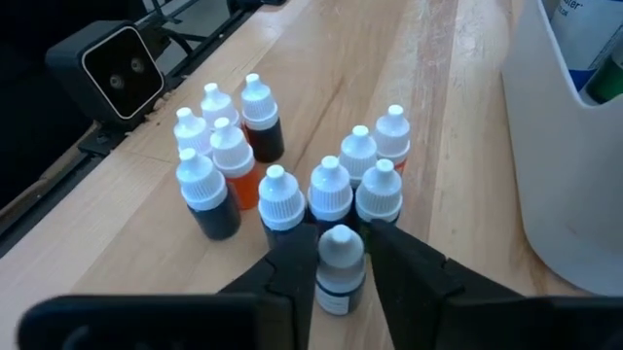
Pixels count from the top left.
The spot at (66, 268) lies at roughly 14.0 cm from the camera.
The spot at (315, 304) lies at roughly 12.5 cm from the camera.
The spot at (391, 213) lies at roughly 11.6 cm from the camera.
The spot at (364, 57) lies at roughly 24.2 cm from the camera.
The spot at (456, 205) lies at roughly 15.1 cm from the camera.
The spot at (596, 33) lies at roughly 15.4 cm from the camera.
